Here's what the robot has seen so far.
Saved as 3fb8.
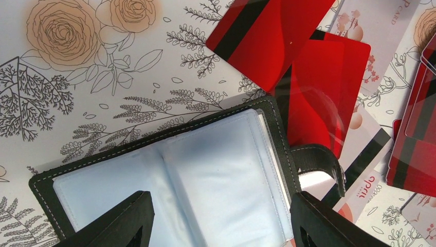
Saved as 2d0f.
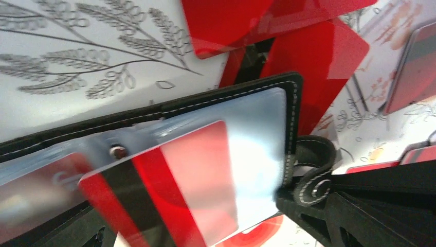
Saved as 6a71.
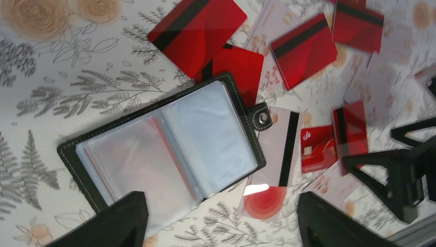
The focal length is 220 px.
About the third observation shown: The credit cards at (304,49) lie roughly 212mm from the fingertips.
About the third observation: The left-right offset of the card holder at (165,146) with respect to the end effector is 49mm to the left.
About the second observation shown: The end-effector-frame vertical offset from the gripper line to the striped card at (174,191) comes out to 6mm up.
